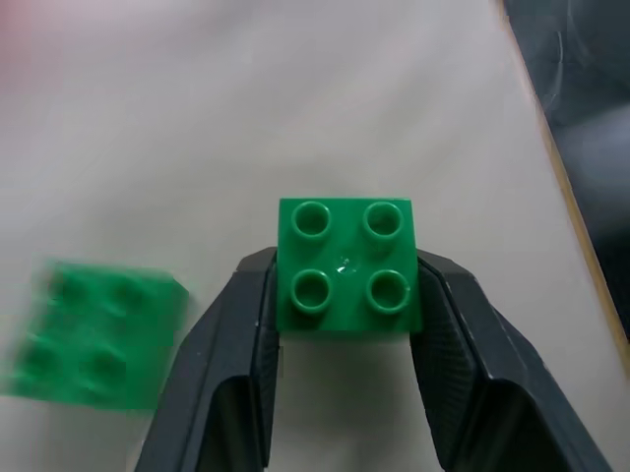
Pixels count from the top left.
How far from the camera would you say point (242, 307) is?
Approximately 68 millimeters.

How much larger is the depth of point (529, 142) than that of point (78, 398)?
Point (529, 142) sits 44 millimeters further back.

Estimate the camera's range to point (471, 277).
74 millimeters or so.

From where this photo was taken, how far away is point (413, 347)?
About 84 millimeters.

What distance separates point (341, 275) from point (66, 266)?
Best guess: 71 millimeters.

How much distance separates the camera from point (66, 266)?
The camera is 98 millimeters from point (66, 266).

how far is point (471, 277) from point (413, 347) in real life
They're about 21 millimeters apart.

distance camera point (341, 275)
Estimated at 80 millimeters.

